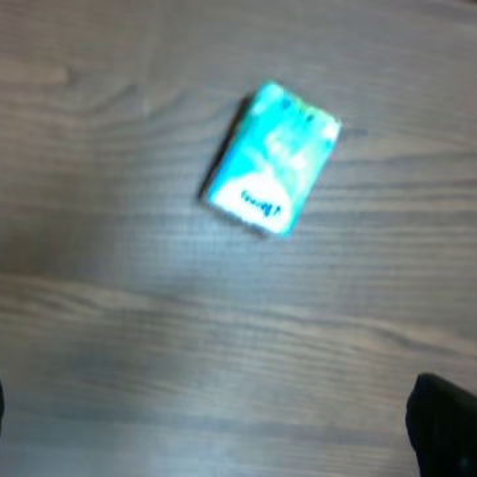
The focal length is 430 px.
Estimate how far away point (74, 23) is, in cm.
25.0
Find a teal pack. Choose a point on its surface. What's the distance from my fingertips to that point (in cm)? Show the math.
Where the fingertips would meet: pixel (196, 391), depth ≈ 9.5 cm
Teal pack: pixel (285, 134), depth ≈ 23.6 cm
Forward = object depth - fingertip depth = 23.6 - 9.5 = 14.1 cm
Right of the fingertips ≈ 4.8 cm
Down from the fingertips ≈ -9.1 cm
Total distance = √(forward² + right² + down²) = √(14.1² + 4.8² + (-9.1)²) = 17.5 cm
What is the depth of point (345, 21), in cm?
27.2
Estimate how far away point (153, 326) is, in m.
0.257
